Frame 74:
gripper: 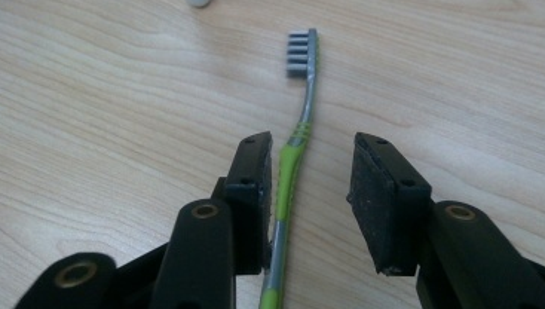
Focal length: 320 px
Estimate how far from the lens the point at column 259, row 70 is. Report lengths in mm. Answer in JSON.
{"estimate_mm": 185}
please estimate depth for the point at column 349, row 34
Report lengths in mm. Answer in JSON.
{"estimate_mm": 185}
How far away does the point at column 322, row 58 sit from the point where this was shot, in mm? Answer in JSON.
{"estimate_mm": 183}
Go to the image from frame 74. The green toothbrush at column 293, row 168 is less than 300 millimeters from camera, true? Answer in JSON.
{"estimate": true}
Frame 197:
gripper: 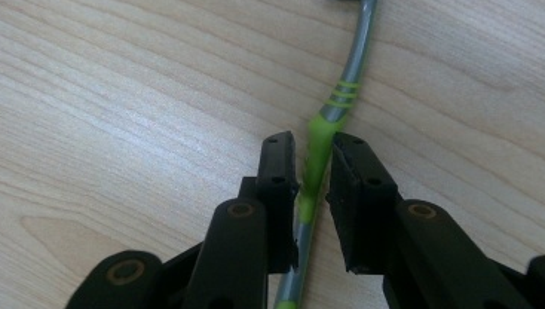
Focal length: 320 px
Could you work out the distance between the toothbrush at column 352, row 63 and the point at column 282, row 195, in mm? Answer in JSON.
{"estimate_mm": 57}
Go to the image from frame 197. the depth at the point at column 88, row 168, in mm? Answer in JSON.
{"estimate_mm": 130}
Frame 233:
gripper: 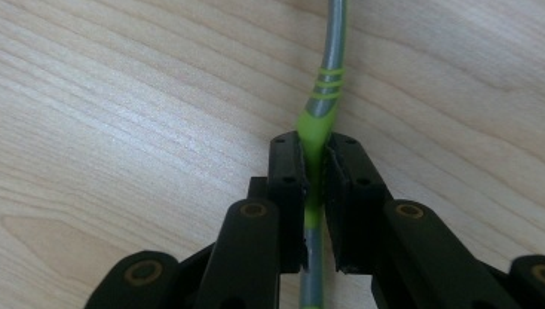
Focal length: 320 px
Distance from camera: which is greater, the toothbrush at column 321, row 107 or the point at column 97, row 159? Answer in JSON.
{"estimate": "point at column 97, row 159"}
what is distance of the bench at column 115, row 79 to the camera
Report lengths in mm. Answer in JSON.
{"estimate_mm": 115}
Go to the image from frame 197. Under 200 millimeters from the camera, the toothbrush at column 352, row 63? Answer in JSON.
{"estimate": true}
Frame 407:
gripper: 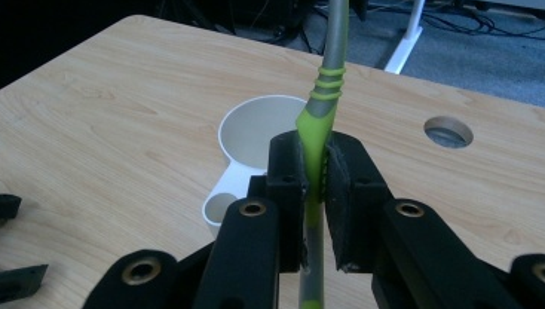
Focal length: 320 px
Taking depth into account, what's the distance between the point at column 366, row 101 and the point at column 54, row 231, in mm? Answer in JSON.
{"estimate_mm": 348}
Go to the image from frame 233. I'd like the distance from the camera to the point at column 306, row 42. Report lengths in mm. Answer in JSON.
{"estimate_mm": 108}
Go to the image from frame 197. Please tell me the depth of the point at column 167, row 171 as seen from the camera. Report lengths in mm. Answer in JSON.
{"estimate_mm": 127}
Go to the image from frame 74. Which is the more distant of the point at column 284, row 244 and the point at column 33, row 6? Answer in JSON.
{"estimate": "point at column 33, row 6"}
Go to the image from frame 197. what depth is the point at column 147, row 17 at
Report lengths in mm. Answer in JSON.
{"estimate_mm": 116}
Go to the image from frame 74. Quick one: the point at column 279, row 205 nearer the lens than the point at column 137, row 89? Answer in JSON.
{"estimate": true}
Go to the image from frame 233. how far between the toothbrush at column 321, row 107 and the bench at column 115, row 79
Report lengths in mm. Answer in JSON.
{"estimate_mm": 76}
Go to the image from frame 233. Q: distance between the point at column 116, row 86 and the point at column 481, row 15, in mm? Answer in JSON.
{"estimate_mm": 128}
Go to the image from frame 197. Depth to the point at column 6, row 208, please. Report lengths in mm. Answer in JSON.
{"estimate_mm": 137}
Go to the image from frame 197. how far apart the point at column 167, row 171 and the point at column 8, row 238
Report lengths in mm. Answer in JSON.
{"estimate_mm": 77}
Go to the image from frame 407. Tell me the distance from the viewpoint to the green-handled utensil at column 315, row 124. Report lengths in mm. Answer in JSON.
{"estimate_mm": 96}
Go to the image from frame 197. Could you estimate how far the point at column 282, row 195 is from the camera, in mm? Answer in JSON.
{"estimate_mm": 76}
